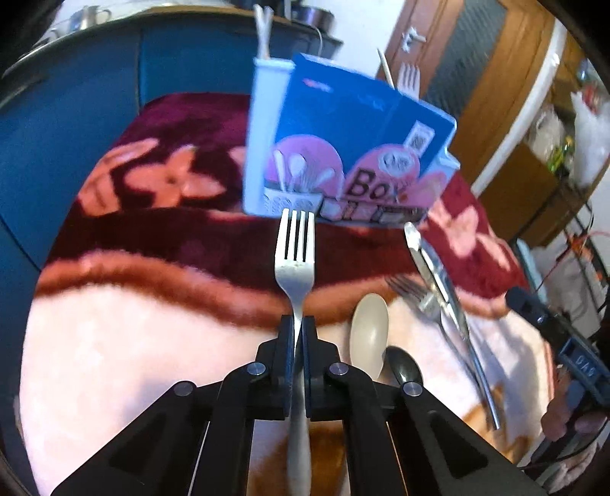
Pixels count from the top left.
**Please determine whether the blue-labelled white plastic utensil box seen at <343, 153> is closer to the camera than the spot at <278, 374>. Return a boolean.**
False

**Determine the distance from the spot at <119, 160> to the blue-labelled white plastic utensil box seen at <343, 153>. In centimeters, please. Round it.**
23

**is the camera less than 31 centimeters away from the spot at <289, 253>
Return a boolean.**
True

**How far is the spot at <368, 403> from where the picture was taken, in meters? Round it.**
0.06

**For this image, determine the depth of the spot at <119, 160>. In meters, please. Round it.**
0.18

